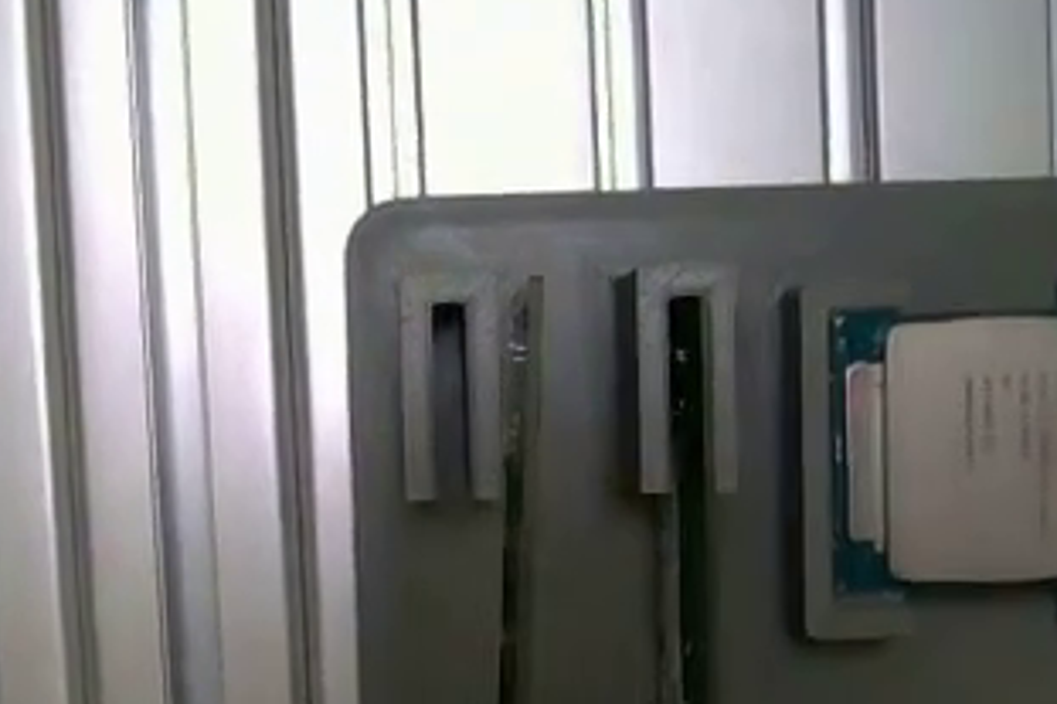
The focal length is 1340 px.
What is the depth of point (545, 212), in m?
0.23
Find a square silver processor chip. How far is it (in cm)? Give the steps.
Pixel: (1000, 406)
Edges: (1004, 317), (1004, 583)
Apparent span = 583 - 317 = 266 px
Physical span ~ 4.3 cm
Depth = focal length * physical span / apparent span = 1340 * 4.3 / 266 = 21.7 cm
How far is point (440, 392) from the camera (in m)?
0.21
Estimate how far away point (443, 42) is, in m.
0.23
